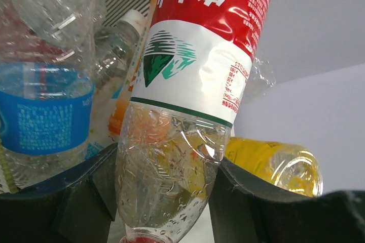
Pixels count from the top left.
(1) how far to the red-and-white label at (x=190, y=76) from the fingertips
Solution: I'd put it at 6.6 cm.
